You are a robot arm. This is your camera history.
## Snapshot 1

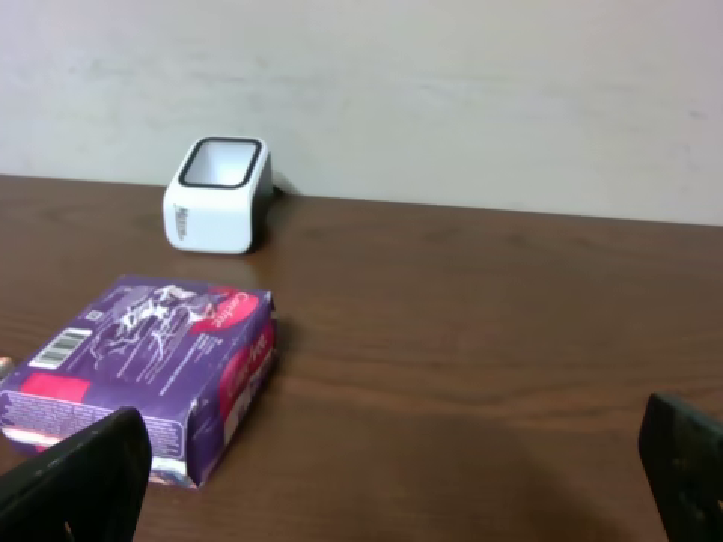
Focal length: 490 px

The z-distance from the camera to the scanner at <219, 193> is 46.9 cm.
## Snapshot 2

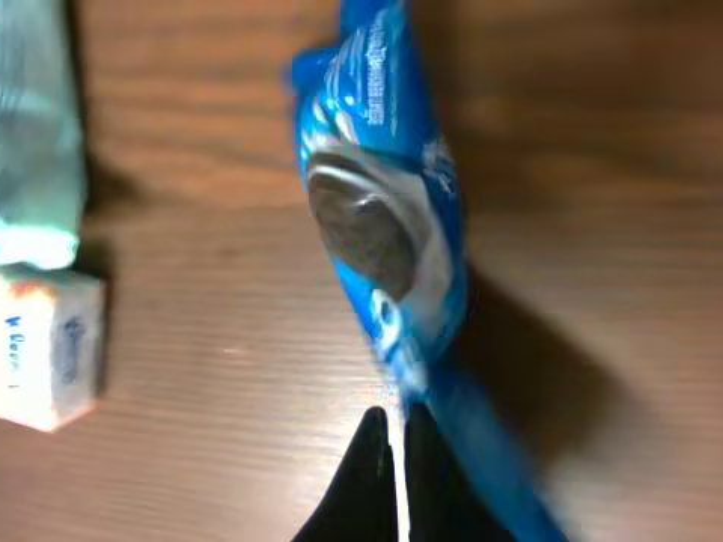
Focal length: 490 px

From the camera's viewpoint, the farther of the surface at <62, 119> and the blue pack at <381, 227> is the surface at <62, 119>.
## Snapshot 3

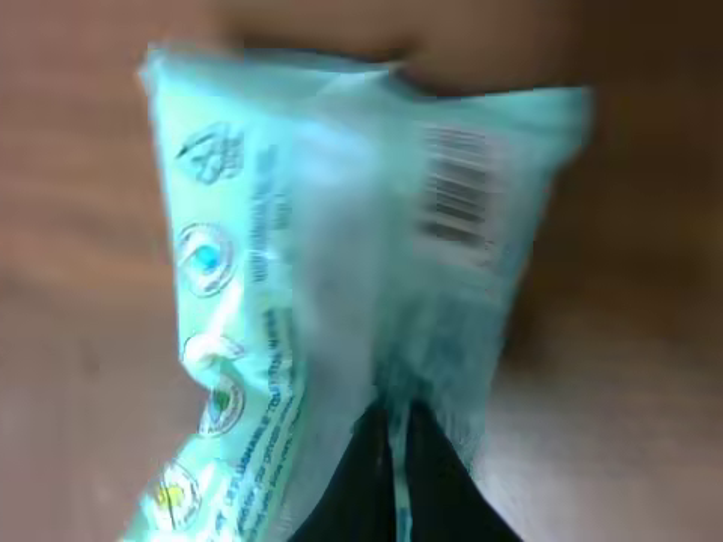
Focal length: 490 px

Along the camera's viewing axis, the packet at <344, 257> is 11.4 cm out.
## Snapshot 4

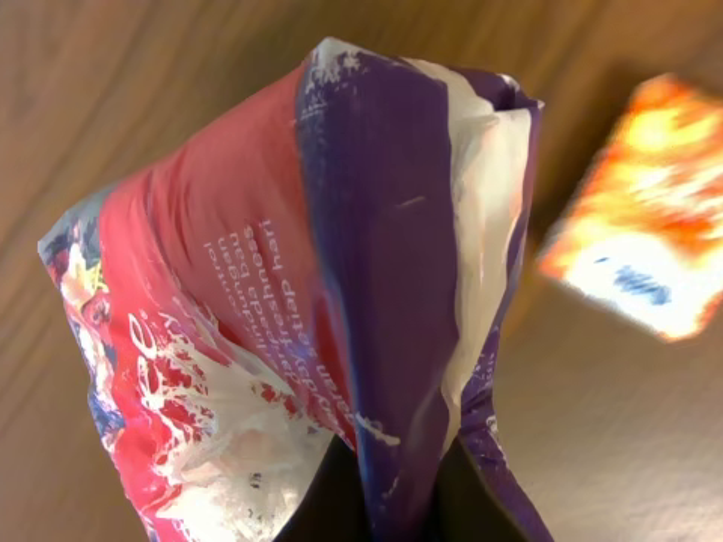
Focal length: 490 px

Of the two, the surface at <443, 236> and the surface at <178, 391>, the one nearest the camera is the surface at <443, 236>.
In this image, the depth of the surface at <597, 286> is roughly 16.8 cm.
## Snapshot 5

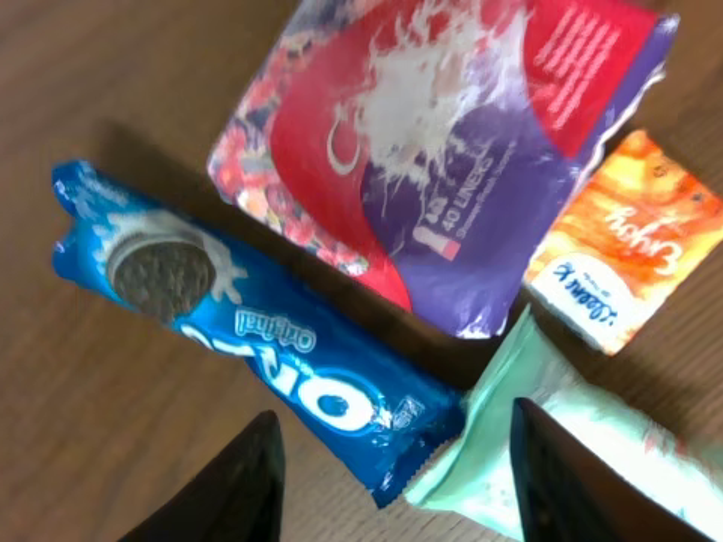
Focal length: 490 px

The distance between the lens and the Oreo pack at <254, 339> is 18.8 cm.
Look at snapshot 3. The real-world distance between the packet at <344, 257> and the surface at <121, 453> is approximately 8.3 cm.
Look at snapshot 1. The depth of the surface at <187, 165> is 49.9 cm.
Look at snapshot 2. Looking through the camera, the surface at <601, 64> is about 15.2 cm away.
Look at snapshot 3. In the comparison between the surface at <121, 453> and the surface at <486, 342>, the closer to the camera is the surface at <486, 342>.
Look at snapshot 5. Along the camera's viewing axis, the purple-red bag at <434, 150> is 16.5 cm out.
